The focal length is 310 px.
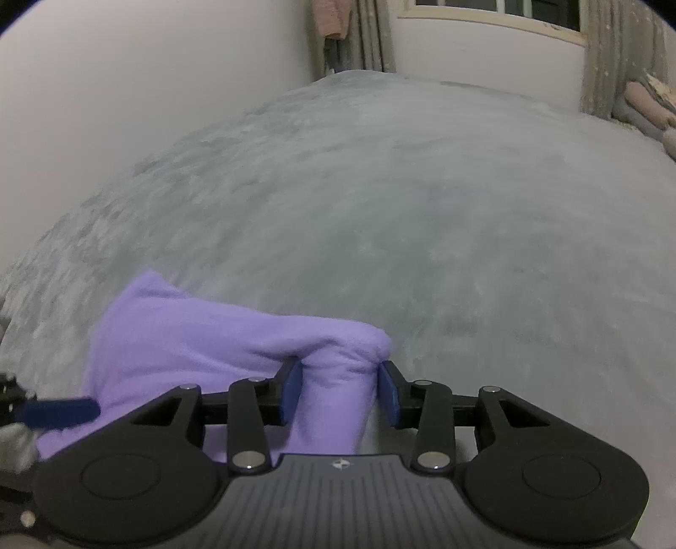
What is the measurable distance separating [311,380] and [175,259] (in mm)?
185

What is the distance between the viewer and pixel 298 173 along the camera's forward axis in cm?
34.1

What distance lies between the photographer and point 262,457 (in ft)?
0.188

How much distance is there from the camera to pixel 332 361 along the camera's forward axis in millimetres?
130

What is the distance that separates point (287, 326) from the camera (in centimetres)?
14.2

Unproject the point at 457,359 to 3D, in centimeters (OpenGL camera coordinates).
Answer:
(6.1, -3.5, -15.4)

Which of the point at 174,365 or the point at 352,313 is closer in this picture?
the point at 174,365

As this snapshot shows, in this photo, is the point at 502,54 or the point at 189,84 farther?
the point at 502,54

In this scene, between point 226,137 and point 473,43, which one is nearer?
point 226,137

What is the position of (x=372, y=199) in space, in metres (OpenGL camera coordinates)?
(0.029, 0.086, -0.281)

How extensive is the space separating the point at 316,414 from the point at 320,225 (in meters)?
0.172

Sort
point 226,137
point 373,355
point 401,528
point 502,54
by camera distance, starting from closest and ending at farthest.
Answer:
point 401,528, point 373,355, point 226,137, point 502,54

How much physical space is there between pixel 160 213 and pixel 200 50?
134.7 centimetres

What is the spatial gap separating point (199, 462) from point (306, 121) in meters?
0.603

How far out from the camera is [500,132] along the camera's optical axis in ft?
1.463

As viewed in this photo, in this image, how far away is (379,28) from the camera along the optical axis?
1574 millimetres

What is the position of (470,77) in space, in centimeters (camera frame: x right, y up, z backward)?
(89.8, 149.5, -167.6)

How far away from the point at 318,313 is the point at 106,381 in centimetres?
13.4

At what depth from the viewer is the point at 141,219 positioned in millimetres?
308

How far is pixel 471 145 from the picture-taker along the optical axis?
1.269 ft

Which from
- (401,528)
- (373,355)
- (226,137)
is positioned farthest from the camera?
(226,137)

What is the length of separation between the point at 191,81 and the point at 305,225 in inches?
54.47

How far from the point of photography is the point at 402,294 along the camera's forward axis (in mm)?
191
